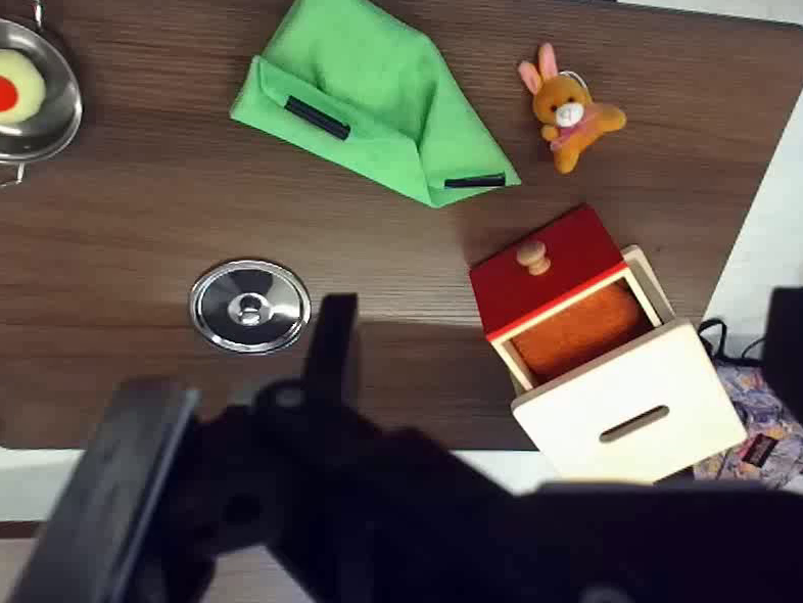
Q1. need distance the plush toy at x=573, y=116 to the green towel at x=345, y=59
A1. Straight line: 0.16 metres.

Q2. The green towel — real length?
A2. Estimated 0.17 metres.

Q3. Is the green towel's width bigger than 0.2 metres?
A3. No.

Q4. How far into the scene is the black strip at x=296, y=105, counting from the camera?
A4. 0.48 metres from the camera.

